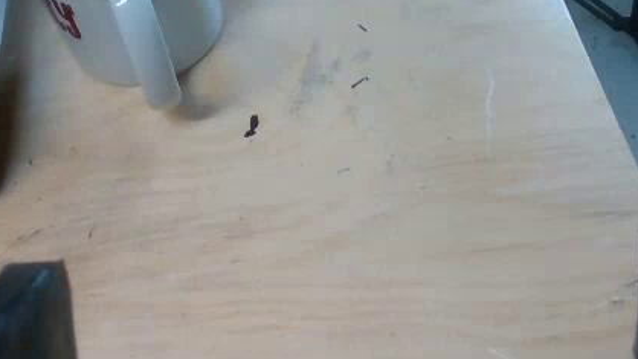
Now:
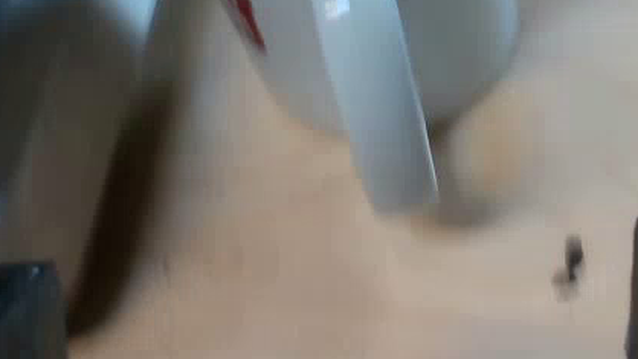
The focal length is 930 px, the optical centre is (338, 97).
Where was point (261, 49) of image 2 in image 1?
[78, 37]
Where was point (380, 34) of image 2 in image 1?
[142, 11]
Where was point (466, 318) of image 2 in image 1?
[202, 160]
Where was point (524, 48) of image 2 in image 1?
[226, 31]
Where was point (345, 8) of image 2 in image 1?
[124, 0]
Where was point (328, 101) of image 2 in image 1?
[119, 65]
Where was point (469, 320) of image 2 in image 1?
[204, 160]
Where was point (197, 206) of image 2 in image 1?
[47, 133]
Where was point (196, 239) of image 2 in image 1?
[49, 149]
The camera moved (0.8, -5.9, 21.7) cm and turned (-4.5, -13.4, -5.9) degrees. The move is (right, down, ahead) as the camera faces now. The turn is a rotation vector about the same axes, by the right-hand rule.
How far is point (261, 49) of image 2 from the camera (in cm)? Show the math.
Same point in image 1: (78, 37)
Lens distortion: small
With the camera's turn undone = (78, 37) rotated by (4.5, 13.4, 5.9) degrees = (311, -48)
Disparity in y = -48 - 49 = -97 px
Pixels from centre = -48 - 97 = -145 px
Depth = (focal length * move down - pixels from centre * move ahead) / disparity = (930 * (-5.9) - (-145) * 21.7) / (-97) = (-5487 - (-3146.5)) / (-97) = -2340.5 / (-97) = 24.1 cm
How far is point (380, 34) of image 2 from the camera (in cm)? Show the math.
Same point in image 1: (142, 11)
Lens distortion: small
With the camera's turn undone = (142, 11) rotated by (4.5, 13.4, 5.9) degrees = (375, -70)
Disparity in y = -70 - 34 = -104 px
Pixels from centre = -70 - 97 = -167 px
Depth = (focal length * move down - pixels from centre * move ahead) / disparity = (930 * (-5.9) - (-167) * 21.7) / (-104) = (-5487 - (-3623.9)) / (-104) = -1863.1 / (-104) = 17.9 cm
